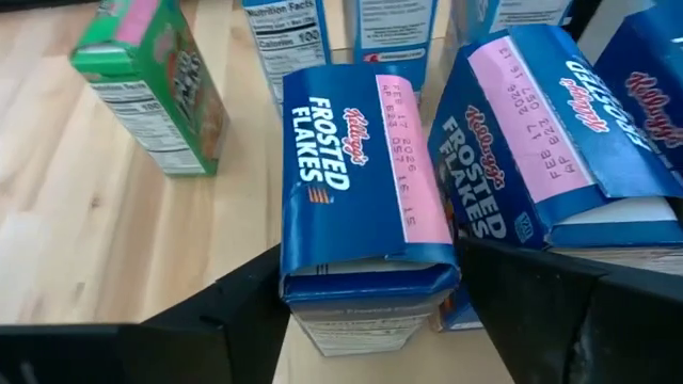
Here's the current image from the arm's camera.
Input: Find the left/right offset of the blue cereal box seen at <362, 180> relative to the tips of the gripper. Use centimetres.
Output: left 0.6 cm
